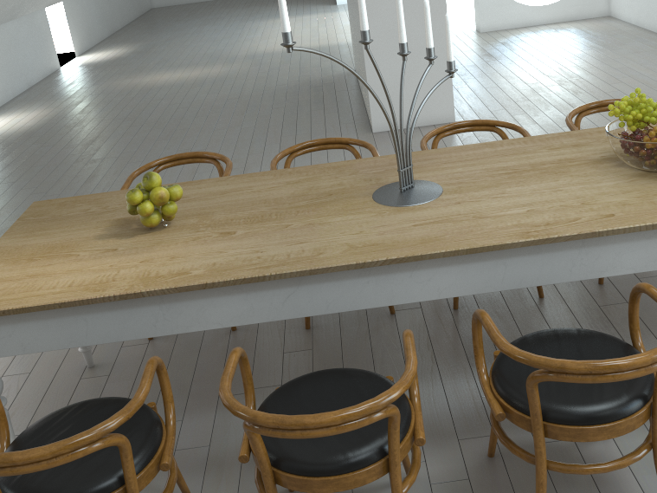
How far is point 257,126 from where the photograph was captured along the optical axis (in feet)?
23.3

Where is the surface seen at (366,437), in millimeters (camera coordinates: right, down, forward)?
(104, 514, 2106)

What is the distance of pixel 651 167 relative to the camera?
8.63 feet

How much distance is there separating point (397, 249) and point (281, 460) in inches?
29.0

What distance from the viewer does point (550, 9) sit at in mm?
9911

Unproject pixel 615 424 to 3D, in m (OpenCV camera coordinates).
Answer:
(0.77, 0.48, 2.08)

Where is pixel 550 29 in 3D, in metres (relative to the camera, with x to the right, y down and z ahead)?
(2.84, -2.77, 9.58)

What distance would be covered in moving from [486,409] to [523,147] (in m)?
1.07

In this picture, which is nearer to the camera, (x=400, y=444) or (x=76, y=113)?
(x=400, y=444)

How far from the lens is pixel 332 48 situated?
33.9 feet

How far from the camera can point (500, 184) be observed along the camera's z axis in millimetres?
2807

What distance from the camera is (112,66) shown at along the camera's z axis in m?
11.3

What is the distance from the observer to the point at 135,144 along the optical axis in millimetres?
7072

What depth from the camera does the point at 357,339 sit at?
3.50 meters

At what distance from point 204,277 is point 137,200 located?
506mm

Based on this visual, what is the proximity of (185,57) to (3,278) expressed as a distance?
9045 millimetres

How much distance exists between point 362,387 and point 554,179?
109 centimetres

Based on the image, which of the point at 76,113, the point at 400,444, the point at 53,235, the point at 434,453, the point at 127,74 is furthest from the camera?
the point at 127,74

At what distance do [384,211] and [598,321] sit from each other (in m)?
1.26

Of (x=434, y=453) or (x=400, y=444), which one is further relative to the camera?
(x=434, y=453)

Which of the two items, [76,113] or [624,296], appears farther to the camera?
[76,113]

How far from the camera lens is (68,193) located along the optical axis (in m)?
5.99

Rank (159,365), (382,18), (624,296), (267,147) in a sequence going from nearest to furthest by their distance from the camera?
(159,365) < (624,296) < (382,18) < (267,147)
